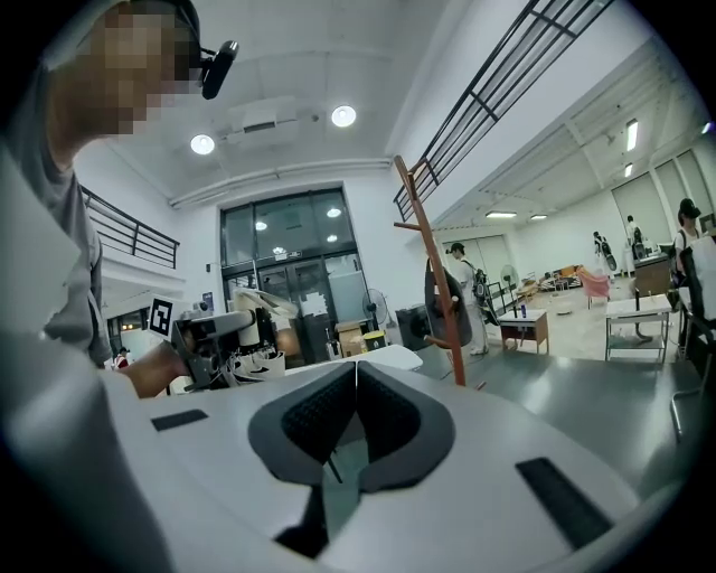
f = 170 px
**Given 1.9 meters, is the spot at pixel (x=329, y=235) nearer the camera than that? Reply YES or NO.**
NO.

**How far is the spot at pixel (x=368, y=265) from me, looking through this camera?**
3.95 meters from the camera.

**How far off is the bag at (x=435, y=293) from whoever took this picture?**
Around 0.53 meters.

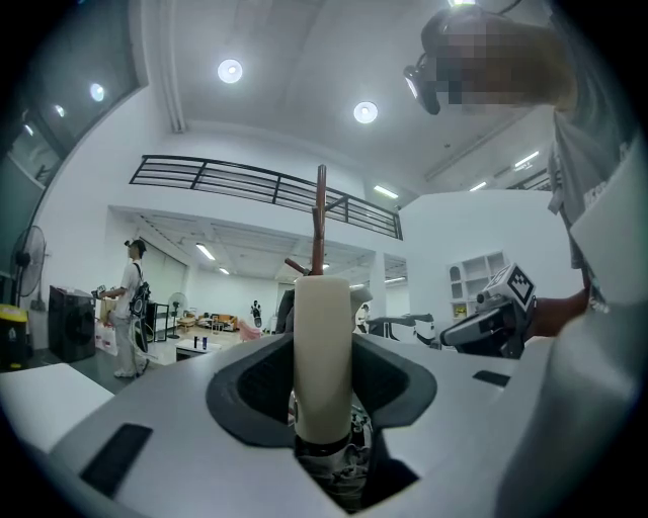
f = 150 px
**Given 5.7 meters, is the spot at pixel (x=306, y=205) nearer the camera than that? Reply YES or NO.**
YES.

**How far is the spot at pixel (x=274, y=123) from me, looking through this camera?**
2.72 meters from the camera.

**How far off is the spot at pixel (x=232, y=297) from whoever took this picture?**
Around 6.12 meters.

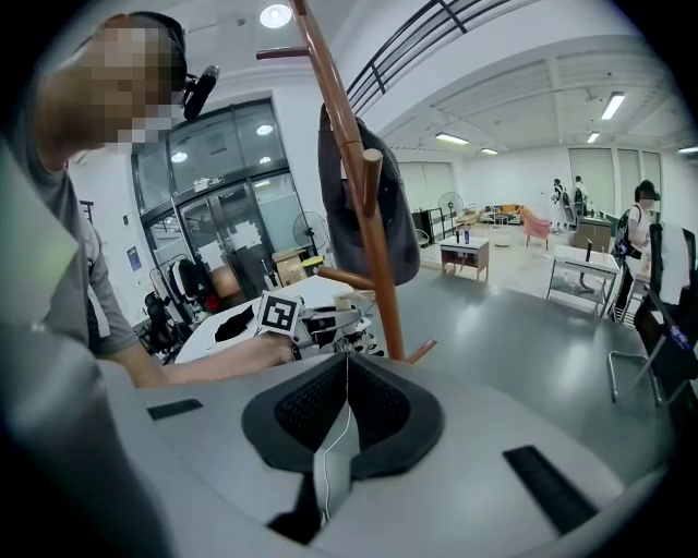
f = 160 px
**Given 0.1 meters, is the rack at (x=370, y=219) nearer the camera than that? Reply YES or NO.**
NO.

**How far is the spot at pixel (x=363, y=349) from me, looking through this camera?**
0.33 meters from the camera.

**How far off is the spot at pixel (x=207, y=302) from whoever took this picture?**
Around 2.68 meters.

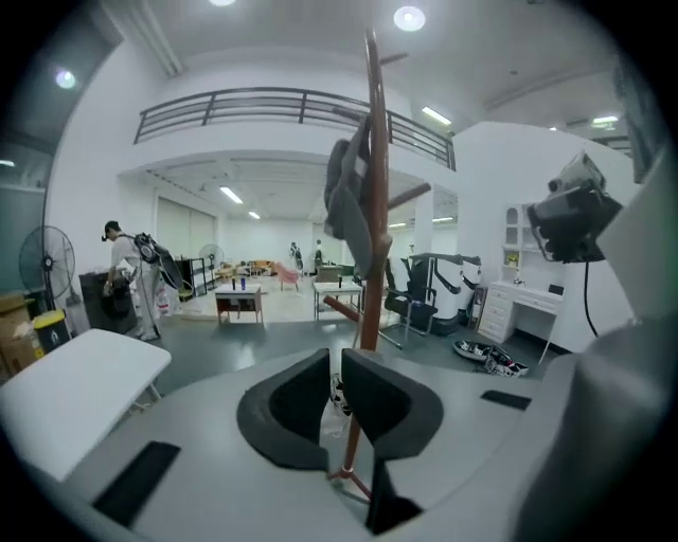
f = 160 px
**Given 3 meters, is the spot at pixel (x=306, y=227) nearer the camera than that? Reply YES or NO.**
NO.

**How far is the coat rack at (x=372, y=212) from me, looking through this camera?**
0.25 meters from the camera.

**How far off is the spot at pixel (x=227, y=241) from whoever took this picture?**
Around 5.84 meters.

